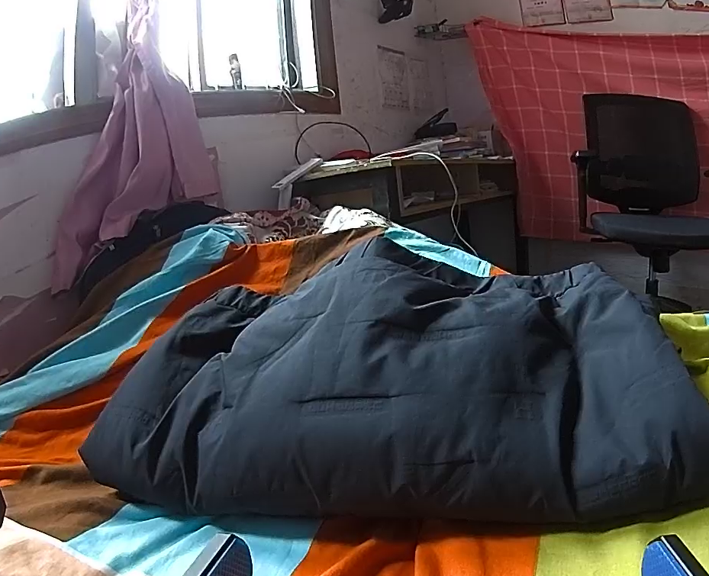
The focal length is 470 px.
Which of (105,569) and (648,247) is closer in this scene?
(105,569)

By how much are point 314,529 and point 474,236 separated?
2012 mm

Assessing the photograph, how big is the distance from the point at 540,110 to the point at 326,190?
43.07 inches

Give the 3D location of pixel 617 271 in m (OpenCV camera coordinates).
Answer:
(1.101, -0.118, 1.792)

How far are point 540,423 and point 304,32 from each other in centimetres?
155.4

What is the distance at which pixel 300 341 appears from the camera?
352 millimetres

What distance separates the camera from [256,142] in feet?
4.172

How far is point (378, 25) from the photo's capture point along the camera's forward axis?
167.7 centimetres

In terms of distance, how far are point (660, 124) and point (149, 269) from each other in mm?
1712

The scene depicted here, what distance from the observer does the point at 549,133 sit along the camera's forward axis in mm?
1776

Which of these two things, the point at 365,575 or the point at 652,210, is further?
the point at 652,210

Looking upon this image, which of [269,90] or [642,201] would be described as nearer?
[269,90]

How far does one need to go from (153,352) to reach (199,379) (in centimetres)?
8.2

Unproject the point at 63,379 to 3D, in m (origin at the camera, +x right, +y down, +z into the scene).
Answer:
(-0.397, 0.093, 0.539)

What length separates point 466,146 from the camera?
68.40 inches

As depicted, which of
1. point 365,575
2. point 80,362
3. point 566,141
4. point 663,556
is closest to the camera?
point 663,556

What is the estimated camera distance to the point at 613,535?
0.214 meters

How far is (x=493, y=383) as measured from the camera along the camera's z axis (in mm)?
282

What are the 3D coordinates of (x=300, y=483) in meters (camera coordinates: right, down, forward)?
(-0.038, 0.123, 0.283)

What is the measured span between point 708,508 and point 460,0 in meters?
2.275

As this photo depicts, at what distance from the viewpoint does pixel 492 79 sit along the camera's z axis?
1.841 m

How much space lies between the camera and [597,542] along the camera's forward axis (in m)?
0.215

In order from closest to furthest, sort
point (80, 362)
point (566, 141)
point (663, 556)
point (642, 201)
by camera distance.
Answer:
1. point (663, 556)
2. point (80, 362)
3. point (642, 201)
4. point (566, 141)
